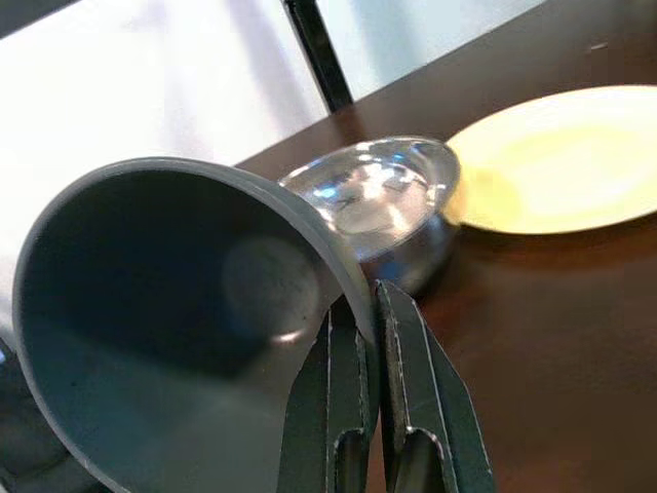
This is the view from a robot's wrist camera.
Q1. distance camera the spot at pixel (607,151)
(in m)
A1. 0.292 m

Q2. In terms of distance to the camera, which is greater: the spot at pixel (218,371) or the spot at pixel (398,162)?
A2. the spot at pixel (398,162)

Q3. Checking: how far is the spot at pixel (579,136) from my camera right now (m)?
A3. 0.317 m

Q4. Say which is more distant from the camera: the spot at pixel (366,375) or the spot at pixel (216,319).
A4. the spot at pixel (216,319)

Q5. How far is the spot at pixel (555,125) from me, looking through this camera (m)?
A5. 0.334 m

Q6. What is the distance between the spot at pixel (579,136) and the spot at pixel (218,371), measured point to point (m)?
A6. 0.317 m

